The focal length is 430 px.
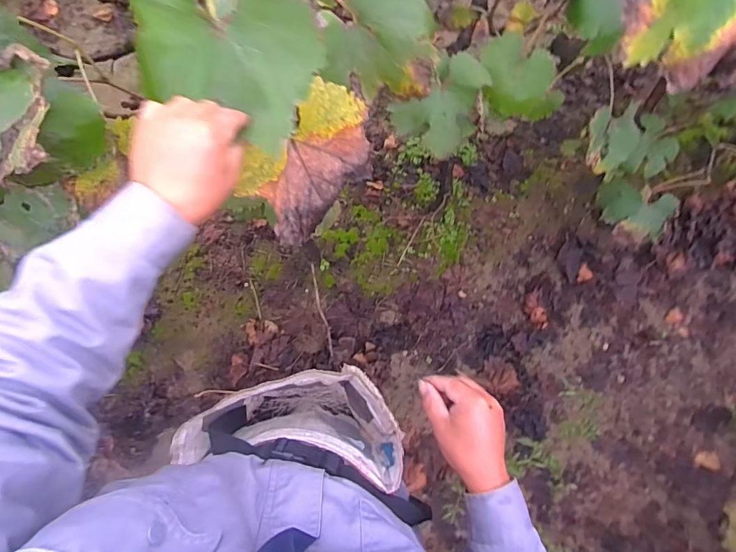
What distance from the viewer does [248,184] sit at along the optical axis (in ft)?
1.683

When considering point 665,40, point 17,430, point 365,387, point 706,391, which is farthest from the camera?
point 706,391

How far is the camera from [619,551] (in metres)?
1.096

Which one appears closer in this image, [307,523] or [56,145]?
[307,523]

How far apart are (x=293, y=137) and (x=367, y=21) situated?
0.231 meters

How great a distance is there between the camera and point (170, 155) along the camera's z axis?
384 millimetres

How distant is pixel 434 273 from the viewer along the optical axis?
5.028ft

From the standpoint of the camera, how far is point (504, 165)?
168.2 centimetres

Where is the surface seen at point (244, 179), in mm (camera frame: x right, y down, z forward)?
(-147, -115, 508)

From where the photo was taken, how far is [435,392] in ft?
1.673

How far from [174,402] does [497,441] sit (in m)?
1.216

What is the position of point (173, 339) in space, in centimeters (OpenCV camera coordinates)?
(-64.9, 21.1, 142.9)

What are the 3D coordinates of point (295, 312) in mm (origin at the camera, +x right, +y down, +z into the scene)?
(-253, 128, 1489)

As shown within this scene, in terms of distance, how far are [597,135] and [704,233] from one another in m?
0.847

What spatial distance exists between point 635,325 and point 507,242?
0.490 m

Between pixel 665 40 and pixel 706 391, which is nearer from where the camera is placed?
pixel 665 40

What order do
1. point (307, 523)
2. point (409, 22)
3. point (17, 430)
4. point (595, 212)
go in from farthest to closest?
point (595, 212) > point (409, 22) > point (307, 523) > point (17, 430)

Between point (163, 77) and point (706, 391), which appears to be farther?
point (706, 391)

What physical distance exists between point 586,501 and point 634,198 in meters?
0.866

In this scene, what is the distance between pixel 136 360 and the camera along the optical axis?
1.396 metres

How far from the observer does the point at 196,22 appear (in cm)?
42.9

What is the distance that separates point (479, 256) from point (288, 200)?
112.1cm

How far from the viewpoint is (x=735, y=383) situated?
123.7cm
